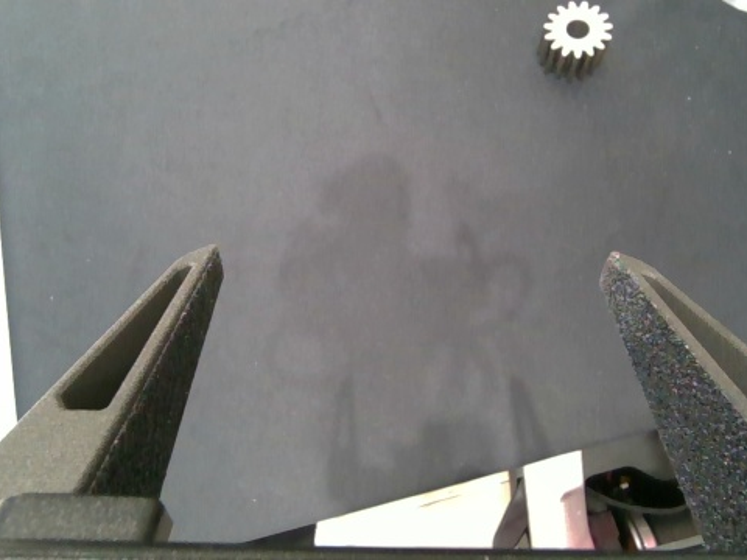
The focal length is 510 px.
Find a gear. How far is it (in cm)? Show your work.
Location: (576, 38)
Endpoints: (545, 31), (604, 46)
Span in the image = sqrt((604 - 545)**2 + (46 - 31)**2) = 61 px
Physical span ~ 3.8 cm
Distance = focal length * physical span / span in the image = 510 * 3.8 / 61 = 31.8 cm
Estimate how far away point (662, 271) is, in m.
0.313
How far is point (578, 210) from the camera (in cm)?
32.5
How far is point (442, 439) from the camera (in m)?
0.304
